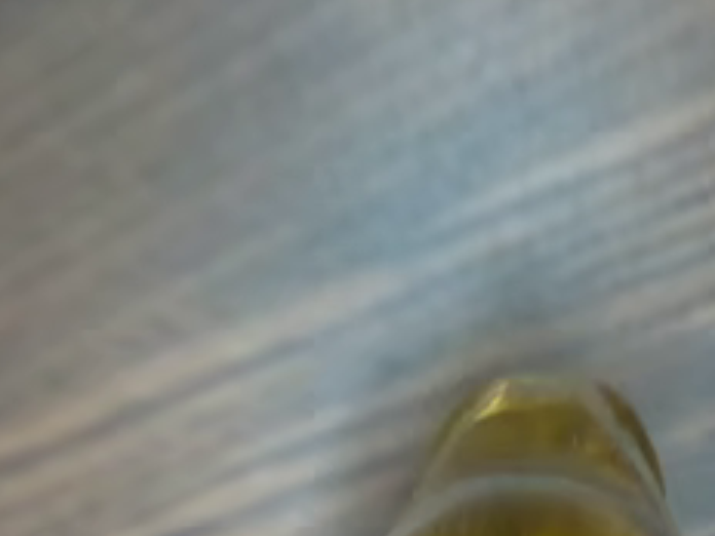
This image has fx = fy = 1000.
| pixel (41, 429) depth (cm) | 24.1 |
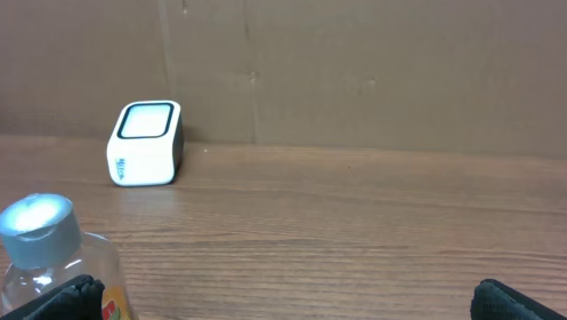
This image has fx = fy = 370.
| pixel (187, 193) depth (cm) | 51.0 |
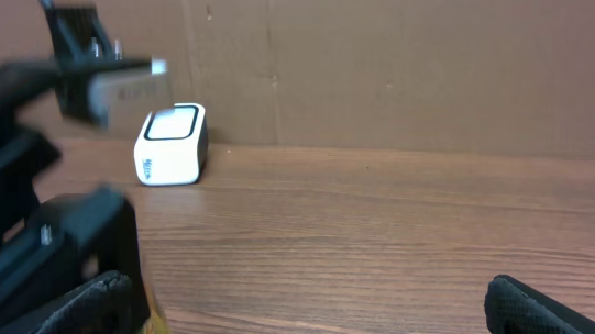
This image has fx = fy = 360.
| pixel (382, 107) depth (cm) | 59.1 |
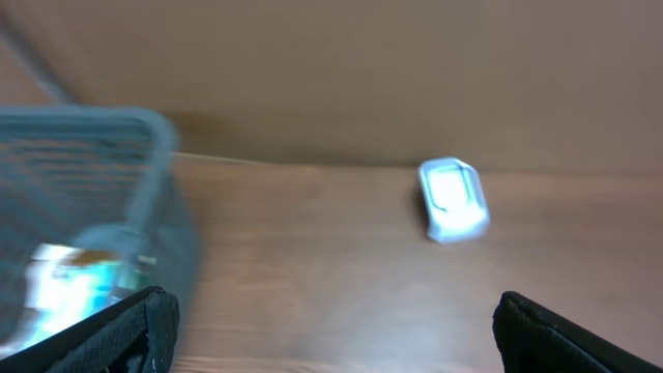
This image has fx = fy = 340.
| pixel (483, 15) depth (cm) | 45.2 |
